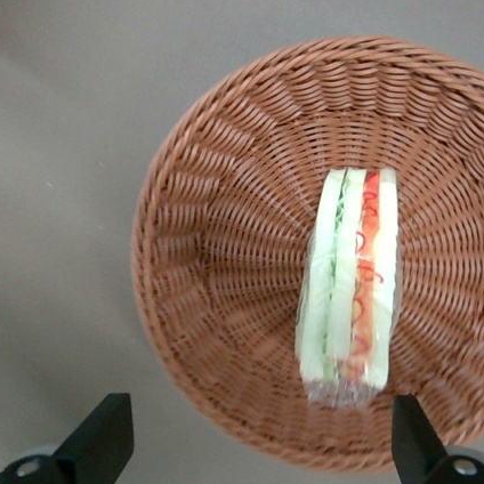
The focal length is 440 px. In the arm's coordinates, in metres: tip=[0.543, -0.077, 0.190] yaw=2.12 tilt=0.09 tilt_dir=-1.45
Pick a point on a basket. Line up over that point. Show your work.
Basket: pixel (478, 185)
Going straight down, the gripper lands at: (301, 300)
Offset right in the picture: about 0.128 m
Offset up in the picture: about 0.083 m
Picture right, in the arm's axes = (cos(yaw), sin(yaw)) = (cos(2.12), sin(2.12)) = (-0.522, 0.853)
Picture up, in the arm's axes = (-sin(yaw), cos(yaw)) = (-0.853, -0.522)
Move = offset right * picture right + offset up * picture up = 0.128 * (-0.522, 0.853) + 0.083 * (-0.853, -0.522) = (-0.138, 0.066) m
Goal = tip + move = (0.543, -0.077) + (-0.138, 0.066) = (0.405, -0.011) m
Distance to move = sqrt((-0.138)^2 + 0.066^2) = 0.153 m
Lined up to begin with (within 0.02 m)? 0.153 >= 0.02, so no
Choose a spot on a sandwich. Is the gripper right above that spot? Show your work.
Sandwich: pixel (348, 289)
Going straight down, the gripper lands at: (301, 300)
Offset right in the picture: about 0.033 m
Offset up in the picture: about 0.025 m
Picture right, in the arm's axes = (cos(yaw), sin(yaw)) = (cos(2.12), sin(2.12)) = (-0.522, 0.853)
Picture up, in the arm's axes = (-sin(yaw), cos(yaw)) = (-0.853, -0.522)
Move = offset right * picture right + offset up * picture up = 0.033 * (-0.522, 0.853) + 0.025 * (-0.853, -0.522) = (-0.039, 0.015) m
Goal = tip + move = (0.543, -0.077) + (-0.039, 0.015) = (0.504, -0.062) m
Distance to move = sqrt((-0.039)^2 + 0.015^2) = 0.042 m
Lined up (within 0.02 m)? 0.042 >= 0.02, so no
